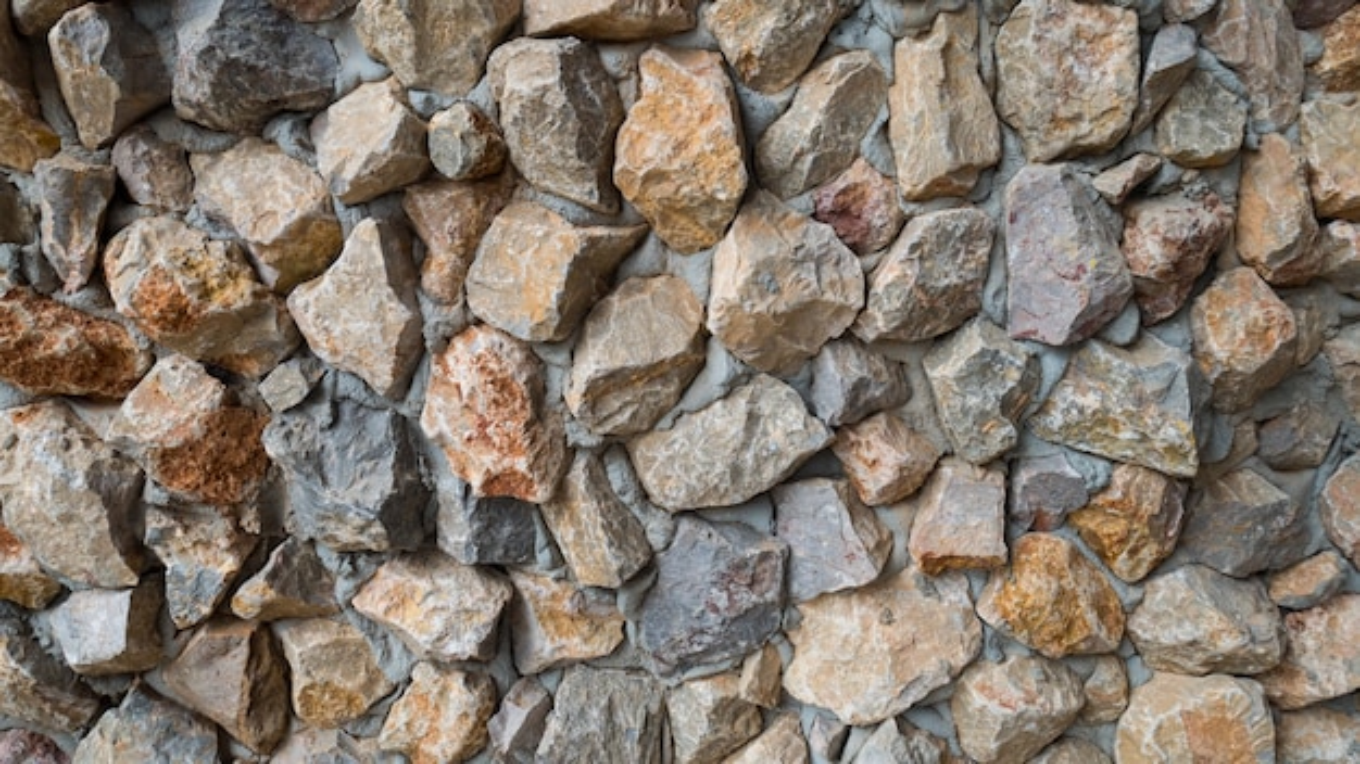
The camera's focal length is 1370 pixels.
The distance between the lens and the large stone at pixel (683, 148) is 1.31 meters.
The surface at (1200, 413) appears at a camera distance of 1.32 meters.
In this image, the depth of the surface at (1278, 174) is roughly 1.30 meters.
The distance between the lens and the surface at (94, 348) is 1.44 meters.
The range from the camera to the surface at (1046, 333) is 1.32 meters.
The estimated distance from the large stone at pixel (683, 148) to the surface at (94, 348) is 0.66 meters.
From the surface at (1278, 174) to the surface at (1200, 413) it is 0.24 meters.
